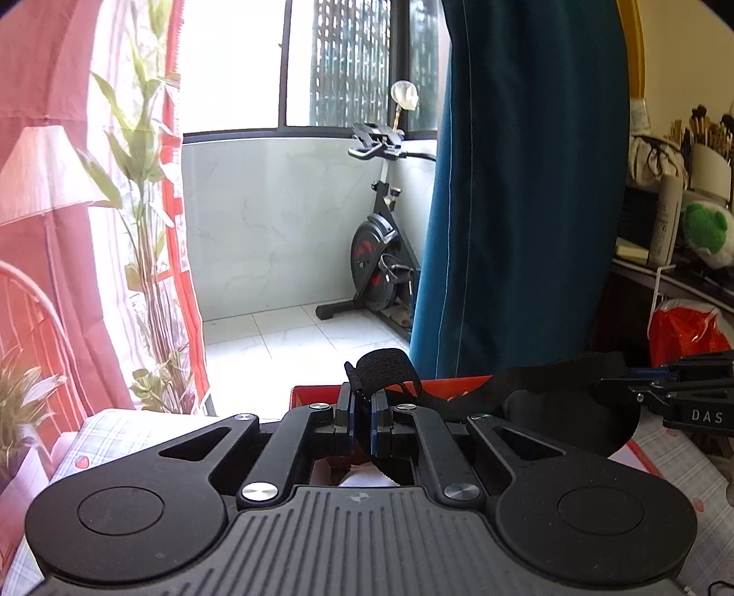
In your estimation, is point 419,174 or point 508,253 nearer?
point 508,253

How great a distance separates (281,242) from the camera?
1.898 meters

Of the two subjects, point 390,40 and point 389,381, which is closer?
point 389,381

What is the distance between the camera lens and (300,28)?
154.6 centimetres

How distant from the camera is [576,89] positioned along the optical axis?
11.80 inches

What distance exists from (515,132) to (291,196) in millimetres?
1635

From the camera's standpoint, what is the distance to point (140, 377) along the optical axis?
587 millimetres

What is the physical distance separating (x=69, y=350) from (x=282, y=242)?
1597 mm

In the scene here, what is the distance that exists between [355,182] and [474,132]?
1.678 metres

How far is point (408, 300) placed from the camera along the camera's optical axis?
1663mm

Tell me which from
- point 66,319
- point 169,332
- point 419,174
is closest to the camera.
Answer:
point 66,319

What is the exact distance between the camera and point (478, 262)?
42.0 centimetres

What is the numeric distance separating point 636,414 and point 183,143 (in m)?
1.993

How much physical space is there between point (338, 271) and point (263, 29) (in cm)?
160.6

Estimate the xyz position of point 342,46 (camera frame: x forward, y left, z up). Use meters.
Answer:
(1.729, 0.118, 1.687)

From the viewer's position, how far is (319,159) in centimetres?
181.1

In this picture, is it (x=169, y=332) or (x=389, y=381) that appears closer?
(x=389, y=381)

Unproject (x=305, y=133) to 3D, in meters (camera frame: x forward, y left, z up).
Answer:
(1.766, 0.316, 1.011)

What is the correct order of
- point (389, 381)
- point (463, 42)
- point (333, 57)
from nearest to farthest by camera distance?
point (389, 381)
point (463, 42)
point (333, 57)

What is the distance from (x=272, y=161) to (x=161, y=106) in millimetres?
1192

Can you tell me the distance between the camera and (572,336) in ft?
1.537

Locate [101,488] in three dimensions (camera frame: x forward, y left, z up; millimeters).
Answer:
(49, 54, -37)

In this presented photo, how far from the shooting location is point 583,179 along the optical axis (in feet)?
1.169
